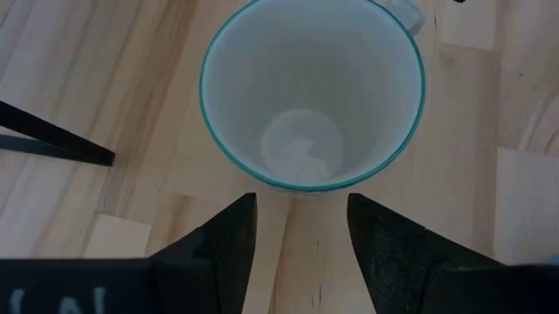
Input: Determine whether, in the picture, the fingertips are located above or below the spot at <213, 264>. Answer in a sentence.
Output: The fingertips appear above the spot at <213, 264> in the picture.
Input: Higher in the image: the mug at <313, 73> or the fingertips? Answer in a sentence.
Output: The mug at <313, 73> is higher in the image.
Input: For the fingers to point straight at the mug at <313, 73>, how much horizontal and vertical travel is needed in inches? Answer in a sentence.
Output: In the plane normal to the approach direction, the tool must move to align with the mug at <313, 73> by 0.3 in right and 1.8 in up.
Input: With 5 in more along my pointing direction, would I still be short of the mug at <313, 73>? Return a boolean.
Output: false
